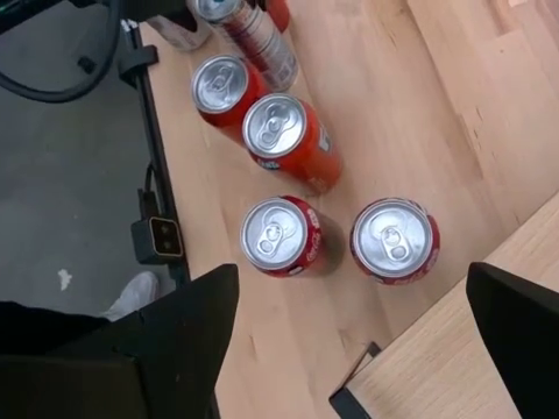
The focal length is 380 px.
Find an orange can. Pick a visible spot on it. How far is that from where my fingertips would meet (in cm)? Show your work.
Where the fingertips would meet: at (358, 276), depth ≈ 10.9 cm
Orange can: at (290, 144), depth ≈ 29.6 cm
Ahead = object depth - fingertip depth = 29.6 - 10.9 = 18.7 cm
Right of the fingertips ≈ -3.5 cm
Down from the fingertips ≈ -7.1 cm
Straight-line distance = √(ahead² + right² + down²) = √(18.7² + (-3.5)² + (-7.1)²) = 20.3 cm
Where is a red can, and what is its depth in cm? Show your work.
Location: (396, 240)
Edge pixels: (364, 209), (426, 272)
Size in the image = √((426 - 364)² + (272 - 209)²) = 88 px
Actual size ≈ 6.1 cm
Distance from the camera = focal length × actual size / size in the image = 380 × 6.1 / 88 = 26.3 cm
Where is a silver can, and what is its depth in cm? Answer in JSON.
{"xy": [240, 21], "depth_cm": 33.2}
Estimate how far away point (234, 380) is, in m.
0.398
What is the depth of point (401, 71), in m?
0.411
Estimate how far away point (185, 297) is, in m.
0.081
